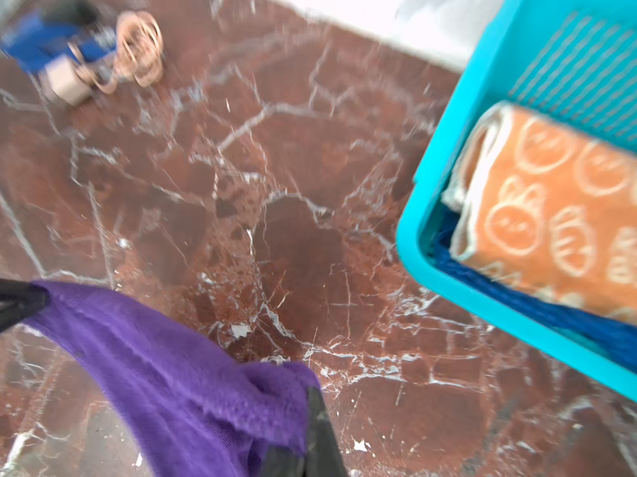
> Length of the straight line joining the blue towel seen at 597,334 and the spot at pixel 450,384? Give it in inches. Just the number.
5.2
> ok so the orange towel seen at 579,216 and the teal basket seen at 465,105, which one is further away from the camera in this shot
orange towel
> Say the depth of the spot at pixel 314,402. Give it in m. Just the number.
0.083
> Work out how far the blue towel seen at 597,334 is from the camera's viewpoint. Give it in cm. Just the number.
26.4
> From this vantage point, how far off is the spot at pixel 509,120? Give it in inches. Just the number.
9.9
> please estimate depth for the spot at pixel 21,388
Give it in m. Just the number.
0.285
